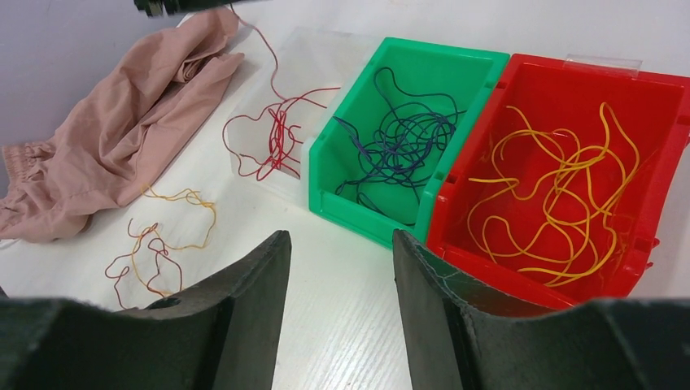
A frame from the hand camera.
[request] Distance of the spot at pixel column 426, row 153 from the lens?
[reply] about 13.6 in
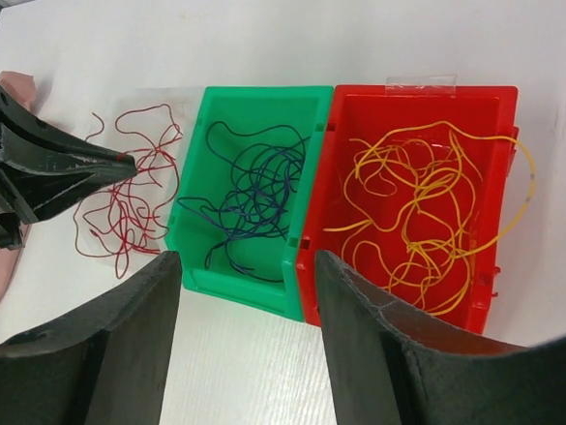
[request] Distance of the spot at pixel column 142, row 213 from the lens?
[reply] about 18.2 in
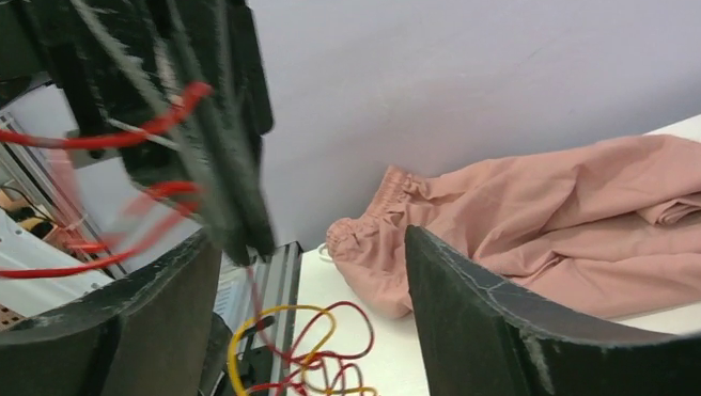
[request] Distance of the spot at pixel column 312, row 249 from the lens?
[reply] about 29.2 in
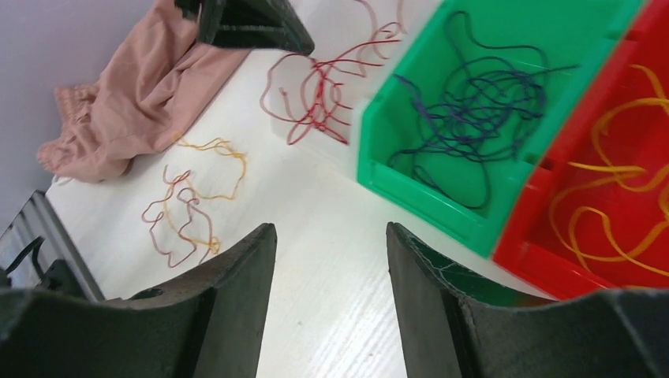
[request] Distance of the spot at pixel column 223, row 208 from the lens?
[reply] about 15.5 in
